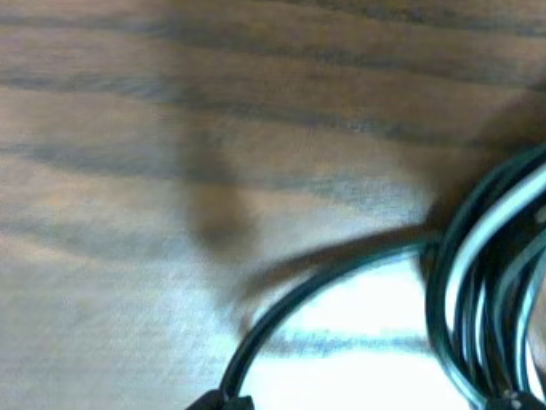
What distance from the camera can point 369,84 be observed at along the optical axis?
0.360ft

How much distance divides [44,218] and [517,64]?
0.356 ft

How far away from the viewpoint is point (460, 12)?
10.4cm

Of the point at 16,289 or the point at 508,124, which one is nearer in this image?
the point at 508,124

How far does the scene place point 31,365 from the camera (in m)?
0.137

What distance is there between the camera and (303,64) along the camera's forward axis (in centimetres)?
11.0

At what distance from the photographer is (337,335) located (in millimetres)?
126

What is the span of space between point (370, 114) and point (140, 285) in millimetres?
66

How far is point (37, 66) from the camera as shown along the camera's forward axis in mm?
117

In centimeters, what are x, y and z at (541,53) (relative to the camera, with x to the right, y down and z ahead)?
(5.7, -3.2, 10.4)

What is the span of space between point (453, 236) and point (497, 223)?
0.033ft

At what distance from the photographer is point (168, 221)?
0.123 meters

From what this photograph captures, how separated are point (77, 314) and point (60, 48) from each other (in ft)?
0.195

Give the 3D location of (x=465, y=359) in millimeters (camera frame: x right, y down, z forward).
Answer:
(44, 36, 113)

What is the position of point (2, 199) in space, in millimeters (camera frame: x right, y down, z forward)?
(-58, -1, 125)

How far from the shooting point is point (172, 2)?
0.110 meters

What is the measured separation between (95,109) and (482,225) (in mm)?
85

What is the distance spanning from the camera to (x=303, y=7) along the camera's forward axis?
0.352 feet
